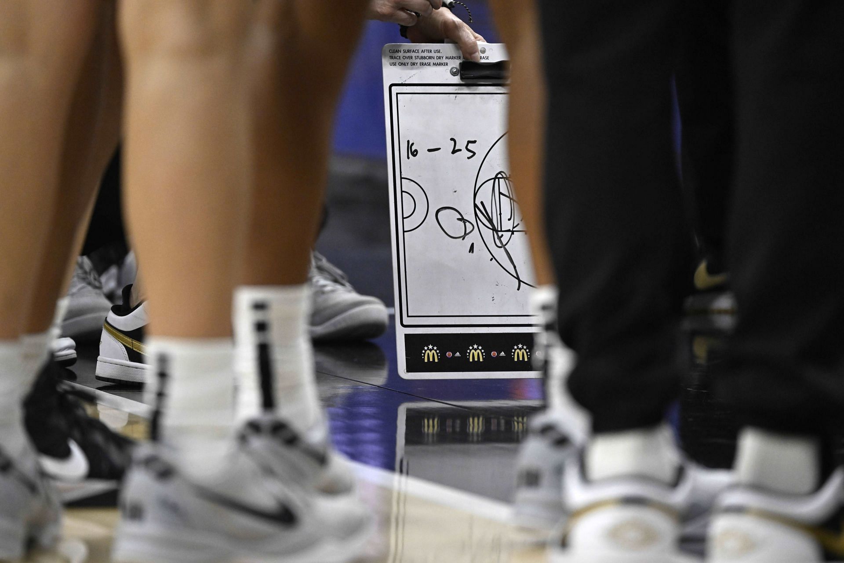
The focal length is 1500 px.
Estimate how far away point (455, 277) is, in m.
2.172
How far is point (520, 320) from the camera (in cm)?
214.6
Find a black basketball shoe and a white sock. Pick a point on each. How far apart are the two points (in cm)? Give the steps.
Black basketball shoe: pixel (72, 432), depth ≈ 149.1 cm
White sock: pixel (275, 354), depth ≈ 134.8 cm
Offset in the image plane ≈ 23.3 cm
Depth offset = 149.1 - 134.8 = 14.3 cm
Distance = √(offset in the image plane² + depth offset²) = √(23.3² + 14.3²) = 27.3 cm
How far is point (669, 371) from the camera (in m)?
1.152
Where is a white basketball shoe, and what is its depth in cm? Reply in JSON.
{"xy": [543, 469], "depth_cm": 133.4}
